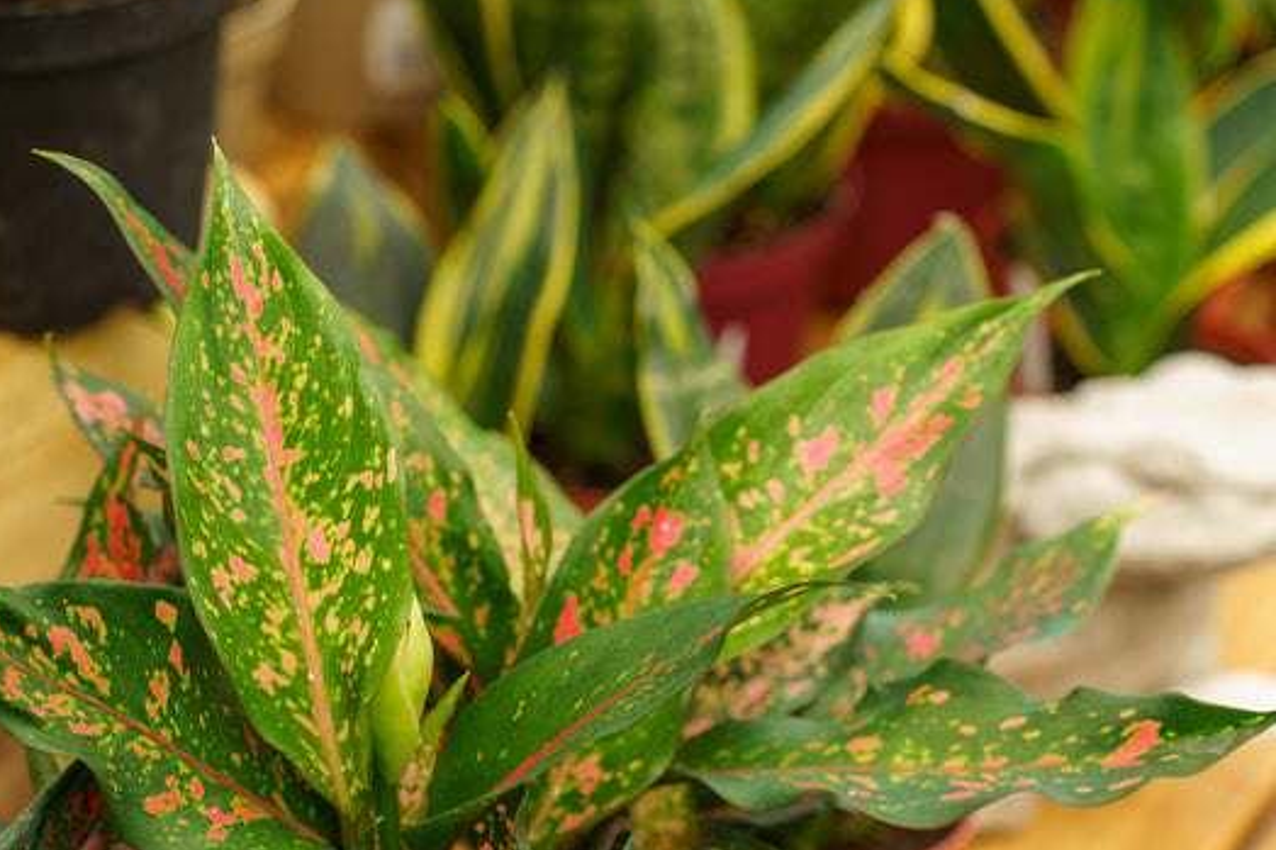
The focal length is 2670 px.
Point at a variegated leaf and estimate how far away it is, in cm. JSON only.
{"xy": [288, 498], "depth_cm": 80.3}
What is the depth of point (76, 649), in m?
0.793
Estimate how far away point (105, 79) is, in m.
1.195
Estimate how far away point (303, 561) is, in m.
0.809
